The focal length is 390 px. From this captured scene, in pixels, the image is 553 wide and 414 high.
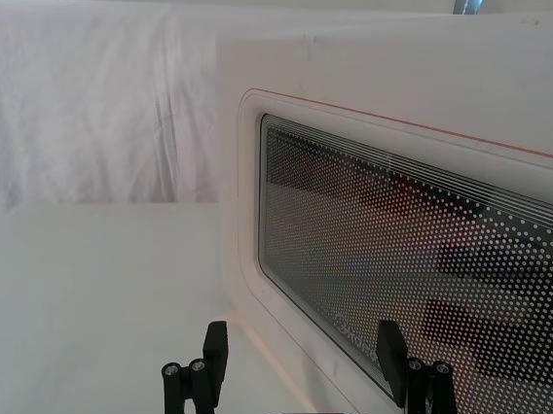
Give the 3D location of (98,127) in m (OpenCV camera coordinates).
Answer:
(-0.295, -0.132, 0.640)

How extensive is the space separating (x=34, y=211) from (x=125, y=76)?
0.254 metres

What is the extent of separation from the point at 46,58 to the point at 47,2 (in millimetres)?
83

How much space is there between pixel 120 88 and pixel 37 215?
234 mm

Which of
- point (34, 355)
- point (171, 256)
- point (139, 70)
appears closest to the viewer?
point (34, 355)

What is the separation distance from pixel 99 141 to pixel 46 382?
17.19 inches

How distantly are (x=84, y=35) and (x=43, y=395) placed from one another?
521mm

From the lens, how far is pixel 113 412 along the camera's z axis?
0.935ft

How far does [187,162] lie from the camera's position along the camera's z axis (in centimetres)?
67.8

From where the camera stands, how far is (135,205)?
0.618 meters

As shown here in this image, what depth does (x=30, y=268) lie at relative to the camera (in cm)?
45.1

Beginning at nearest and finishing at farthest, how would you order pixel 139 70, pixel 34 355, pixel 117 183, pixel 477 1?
pixel 34 355 < pixel 139 70 < pixel 117 183 < pixel 477 1

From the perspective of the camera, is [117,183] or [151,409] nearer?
[151,409]

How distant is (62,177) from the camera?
65.9cm

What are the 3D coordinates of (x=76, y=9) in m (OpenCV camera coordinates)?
(-0.307, -0.304, 0.585)

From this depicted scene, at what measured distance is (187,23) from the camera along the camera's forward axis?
0.601m

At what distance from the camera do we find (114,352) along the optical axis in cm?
33.8

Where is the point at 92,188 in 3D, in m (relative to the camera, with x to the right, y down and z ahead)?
(-0.319, -0.033, 0.671)

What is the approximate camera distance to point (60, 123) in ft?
2.069

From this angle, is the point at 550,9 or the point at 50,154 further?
the point at 550,9

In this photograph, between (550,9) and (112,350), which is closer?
(112,350)

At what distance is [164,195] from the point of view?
27.27 inches

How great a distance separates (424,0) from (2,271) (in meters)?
0.933
